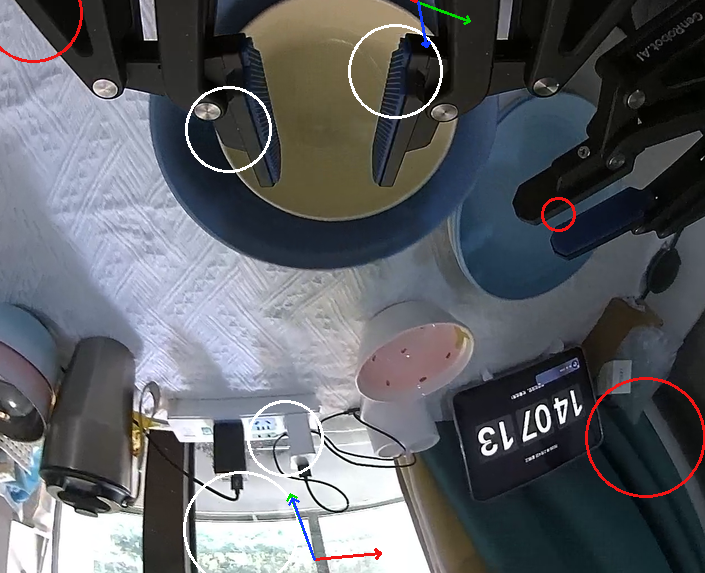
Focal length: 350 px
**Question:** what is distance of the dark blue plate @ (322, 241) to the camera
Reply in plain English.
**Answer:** About 7.4 inches.

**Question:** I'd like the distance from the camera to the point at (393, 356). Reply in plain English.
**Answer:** Depth: 14.6 inches.

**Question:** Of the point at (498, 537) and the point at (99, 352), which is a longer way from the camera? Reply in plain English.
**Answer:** I'd go with the point at (498, 537).

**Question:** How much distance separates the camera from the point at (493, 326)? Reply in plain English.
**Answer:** 15.7 inches or so.

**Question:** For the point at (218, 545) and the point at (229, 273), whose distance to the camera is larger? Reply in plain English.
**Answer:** The point at (218, 545) sits farther back.

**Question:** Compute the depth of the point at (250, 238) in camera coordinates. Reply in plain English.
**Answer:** 6.7 inches.

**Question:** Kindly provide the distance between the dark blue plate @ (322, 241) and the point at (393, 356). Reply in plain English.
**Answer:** Somewhere around 8.5 inches.

